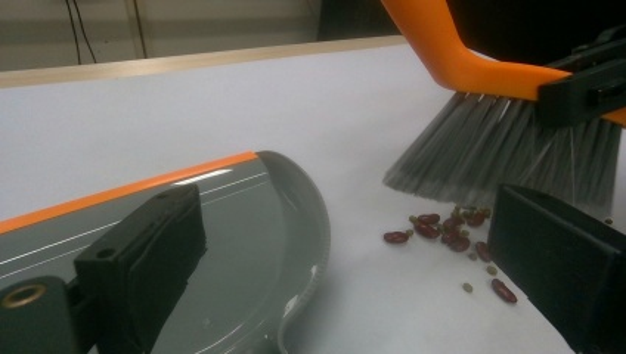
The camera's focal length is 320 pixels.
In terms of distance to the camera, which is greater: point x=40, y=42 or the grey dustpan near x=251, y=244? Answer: point x=40, y=42
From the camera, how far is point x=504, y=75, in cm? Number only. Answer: 15.2
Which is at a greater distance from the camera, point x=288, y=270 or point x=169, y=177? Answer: point x=169, y=177
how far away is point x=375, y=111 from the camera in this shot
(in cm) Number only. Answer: 35.4
